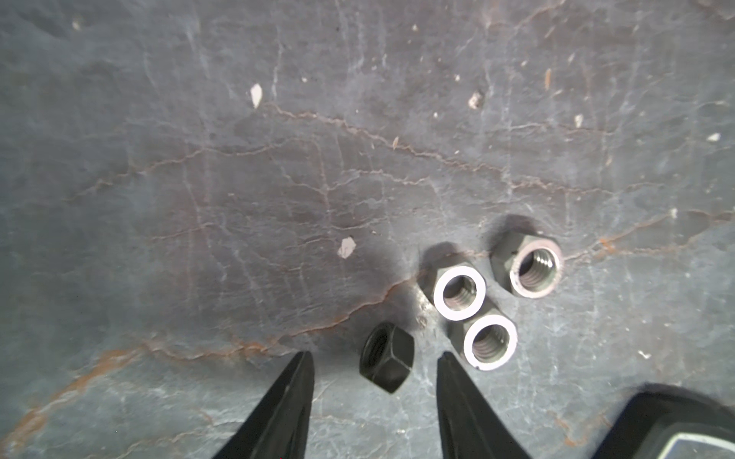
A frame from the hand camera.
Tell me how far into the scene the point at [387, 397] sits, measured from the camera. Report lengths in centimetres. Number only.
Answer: 11.7
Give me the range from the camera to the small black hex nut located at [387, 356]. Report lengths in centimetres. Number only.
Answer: 9.5
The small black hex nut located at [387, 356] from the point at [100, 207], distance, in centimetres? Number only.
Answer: 11.1
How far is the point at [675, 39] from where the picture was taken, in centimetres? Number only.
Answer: 10.6
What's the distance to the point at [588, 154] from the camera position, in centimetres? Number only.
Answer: 10.9
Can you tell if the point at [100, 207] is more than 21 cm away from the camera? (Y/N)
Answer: N
